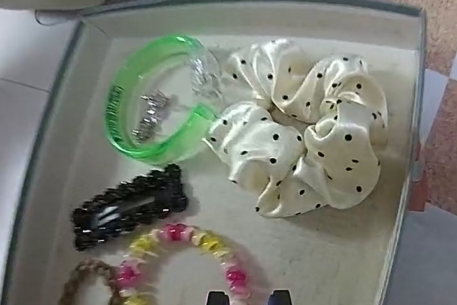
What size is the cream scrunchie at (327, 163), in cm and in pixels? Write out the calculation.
Physical span ≈ 7.1 cm
Edges: (278, 217), (313, 62)
Span in pixels = √((313 − 278)² + (217 − 62)²) = 159 px
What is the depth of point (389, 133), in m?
0.173
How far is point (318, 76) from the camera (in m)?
0.166
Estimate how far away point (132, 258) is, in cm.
20.7
